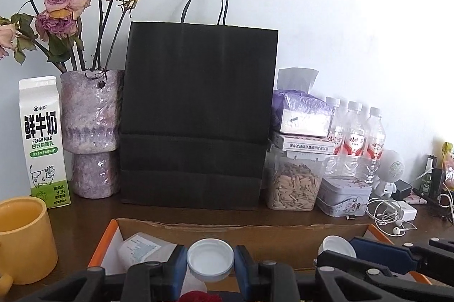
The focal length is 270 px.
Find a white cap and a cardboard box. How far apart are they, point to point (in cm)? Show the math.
White cap: at (211, 259), depth ~ 12.6 cm
Cardboard box: at (241, 230), depth ~ 29.1 cm
Difference in the image plane ~ 3.7 cm
Depth difference = 29.1 - 12.6 = 16.5 cm
Distance = sqrt(difference in the image plane**2 + depth difference**2) = sqrt(3.7**2 + 16.5**2) = 16.9 cm
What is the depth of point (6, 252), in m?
0.22
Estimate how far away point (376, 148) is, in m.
0.52
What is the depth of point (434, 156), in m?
0.57
